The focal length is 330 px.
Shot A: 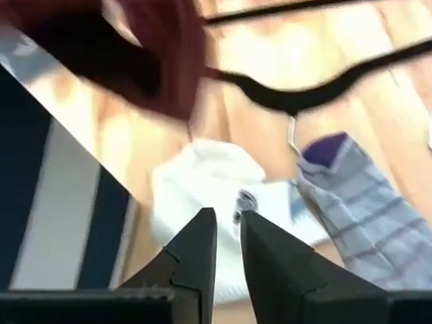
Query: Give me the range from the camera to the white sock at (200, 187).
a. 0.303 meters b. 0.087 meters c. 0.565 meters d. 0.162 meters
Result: a
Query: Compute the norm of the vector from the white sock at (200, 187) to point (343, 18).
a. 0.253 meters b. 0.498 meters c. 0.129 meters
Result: a
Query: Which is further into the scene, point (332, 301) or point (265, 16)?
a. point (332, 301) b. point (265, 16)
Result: b
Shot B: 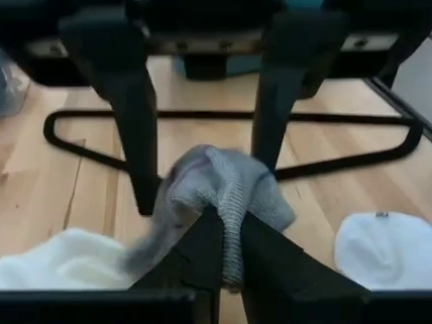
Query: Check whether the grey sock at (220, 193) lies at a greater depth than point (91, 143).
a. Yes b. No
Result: b
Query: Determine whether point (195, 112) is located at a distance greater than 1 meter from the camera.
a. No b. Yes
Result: a
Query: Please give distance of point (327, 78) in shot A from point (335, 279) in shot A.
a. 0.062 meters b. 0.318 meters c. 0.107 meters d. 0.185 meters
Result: b
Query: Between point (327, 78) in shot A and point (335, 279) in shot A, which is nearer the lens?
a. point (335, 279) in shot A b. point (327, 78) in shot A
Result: a
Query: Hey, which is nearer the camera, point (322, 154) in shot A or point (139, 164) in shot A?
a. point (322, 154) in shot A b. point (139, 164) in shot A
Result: a
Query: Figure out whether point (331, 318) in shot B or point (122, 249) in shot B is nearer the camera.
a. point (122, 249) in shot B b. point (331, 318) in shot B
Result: b
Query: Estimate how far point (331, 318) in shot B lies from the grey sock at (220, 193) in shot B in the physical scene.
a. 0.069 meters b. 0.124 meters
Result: a
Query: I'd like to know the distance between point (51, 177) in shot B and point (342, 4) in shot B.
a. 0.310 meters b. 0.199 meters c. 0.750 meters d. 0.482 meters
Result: a
